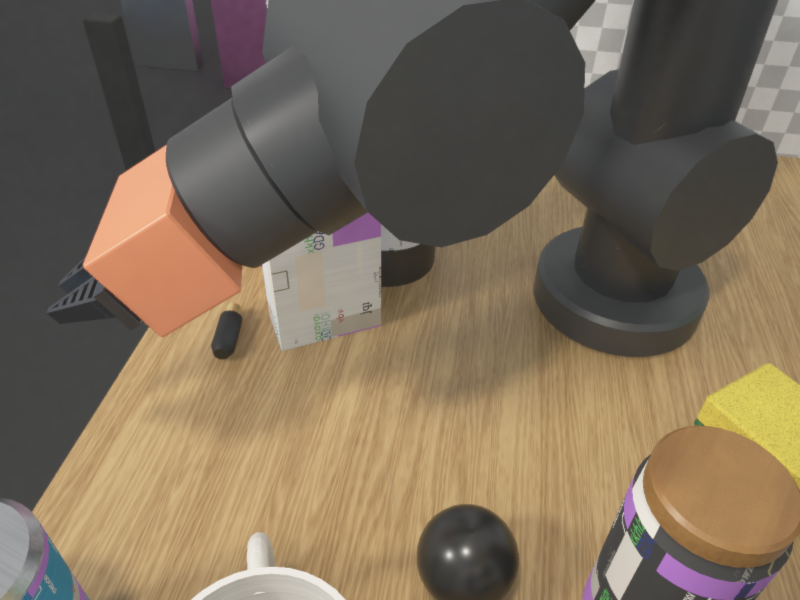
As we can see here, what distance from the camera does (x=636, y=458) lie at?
1.493ft

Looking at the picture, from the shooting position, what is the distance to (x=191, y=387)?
1.620 ft

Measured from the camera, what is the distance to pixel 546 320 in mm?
556

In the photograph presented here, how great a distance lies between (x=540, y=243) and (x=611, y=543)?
14.00 inches

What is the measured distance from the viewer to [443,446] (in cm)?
45.9

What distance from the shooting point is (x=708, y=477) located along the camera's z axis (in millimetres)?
284

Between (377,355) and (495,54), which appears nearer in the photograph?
(495,54)

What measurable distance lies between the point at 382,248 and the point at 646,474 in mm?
314

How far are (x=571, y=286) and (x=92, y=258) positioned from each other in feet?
1.208

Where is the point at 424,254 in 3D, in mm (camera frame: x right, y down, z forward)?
(21, -39, 578)

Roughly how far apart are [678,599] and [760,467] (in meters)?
0.067

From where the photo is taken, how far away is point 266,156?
277 mm

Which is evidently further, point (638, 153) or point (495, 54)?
point (638, 153)

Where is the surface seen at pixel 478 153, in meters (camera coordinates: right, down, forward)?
(0.032, -0.060, 0.271)

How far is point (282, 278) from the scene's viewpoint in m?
0.476

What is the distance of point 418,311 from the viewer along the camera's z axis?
0.561 meters

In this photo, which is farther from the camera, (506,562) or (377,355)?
(377,355)
